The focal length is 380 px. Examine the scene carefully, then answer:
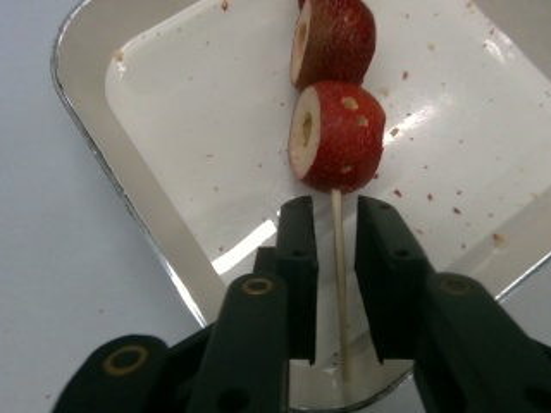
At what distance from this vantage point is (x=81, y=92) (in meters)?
0.12

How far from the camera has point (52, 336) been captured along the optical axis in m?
0.12

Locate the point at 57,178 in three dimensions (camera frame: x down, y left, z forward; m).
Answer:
(-0.010, 0.073, 0.130)

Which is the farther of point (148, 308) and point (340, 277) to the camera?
point (148, 308)

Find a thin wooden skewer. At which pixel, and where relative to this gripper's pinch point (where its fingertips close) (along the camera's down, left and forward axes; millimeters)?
[336,258], offset (6, 1, -20)

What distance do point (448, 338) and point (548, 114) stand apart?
111 millimetres

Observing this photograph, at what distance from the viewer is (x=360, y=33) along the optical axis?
0.09m

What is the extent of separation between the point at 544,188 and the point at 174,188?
0.12 m

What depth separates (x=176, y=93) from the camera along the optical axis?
133 millimetres

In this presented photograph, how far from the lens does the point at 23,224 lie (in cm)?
12.6

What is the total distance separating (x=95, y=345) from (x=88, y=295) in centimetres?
1.5

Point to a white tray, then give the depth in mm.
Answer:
[147,224], 106 mm

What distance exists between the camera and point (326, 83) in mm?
88

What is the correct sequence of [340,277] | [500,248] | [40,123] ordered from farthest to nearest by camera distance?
[40,123] → [500,248] → [340,277]

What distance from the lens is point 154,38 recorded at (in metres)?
0.14

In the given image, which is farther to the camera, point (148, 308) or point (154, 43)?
point (154, 43)

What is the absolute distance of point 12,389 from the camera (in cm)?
11.4

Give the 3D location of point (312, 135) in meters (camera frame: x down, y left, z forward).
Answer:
(-0.017, -0.009, 0.087)

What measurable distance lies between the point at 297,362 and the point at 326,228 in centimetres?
4.0
